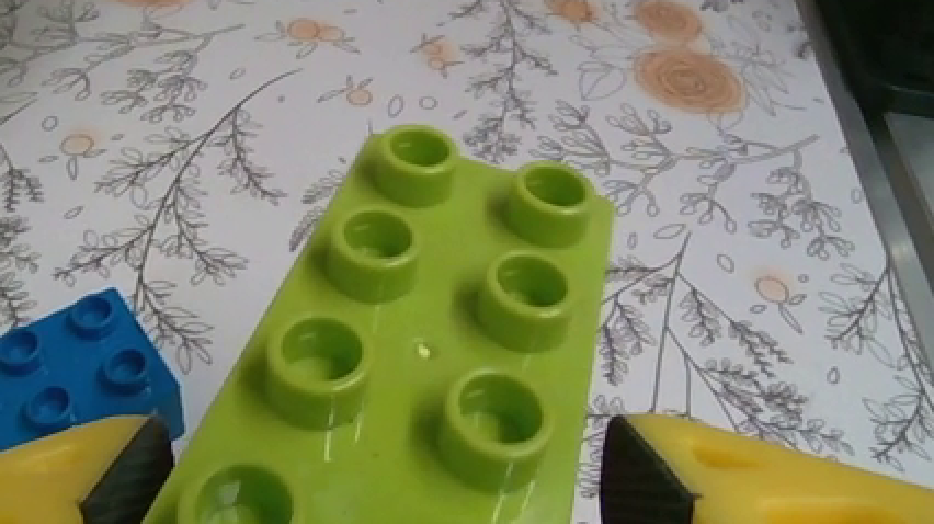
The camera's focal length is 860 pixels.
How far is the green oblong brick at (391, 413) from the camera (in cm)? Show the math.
Physical size ≈ 3.3 cm
Endpoints: (222, 389), (582, 440)
Apparent size = √((582 - 222)² + (440 - 389)²) = 364 px
Depth = focal length × physical size / apparent size = 860 × 3.3 / 364 = 7.8 cm
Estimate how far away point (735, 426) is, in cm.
20.0
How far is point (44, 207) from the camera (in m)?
0.233
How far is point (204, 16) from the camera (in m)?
0.310
